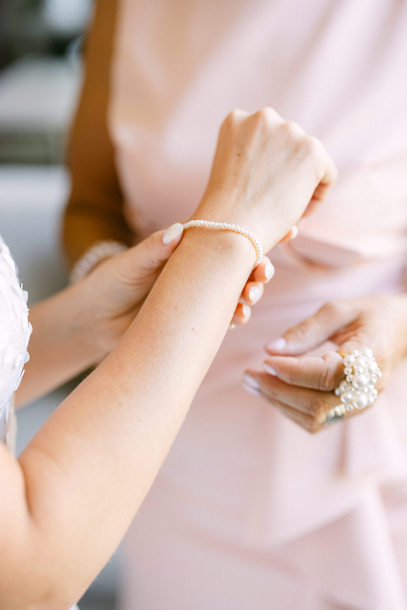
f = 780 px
Input: Is the pearl bracelet at pixel (230,228) less than 1000 mm away from where the picture was taken? (yes/no)
Output: yes
Input: Is the surface at (384,56) less than 1000 mm away from where the picture was taken? (yes/no)
Output: yes
Input: Is the surface at (313,269) less than 400 mm away from where the picture was taken? (yes/no)
Output: no
Input: Is the surface at (120,451) less than 610 mm away from where the picture was taken? (yes/no)
Output: yes
Input: Is the surface at (242,99) less than 1000 mm away from where the picture was taken? (yes/no)
Output: yes
